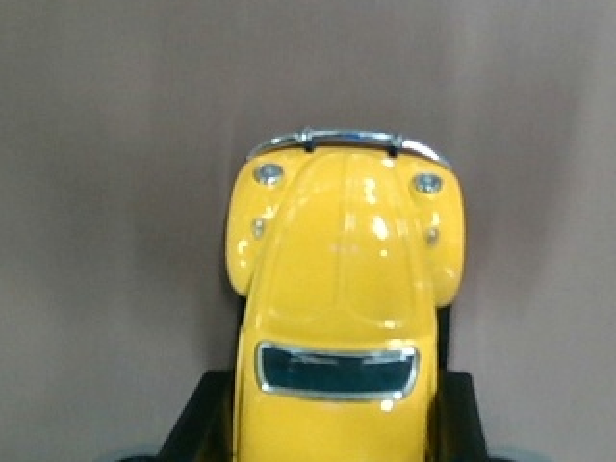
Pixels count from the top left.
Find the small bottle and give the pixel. not visible
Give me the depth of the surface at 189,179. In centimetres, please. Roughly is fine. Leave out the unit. 16
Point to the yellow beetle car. 341,316
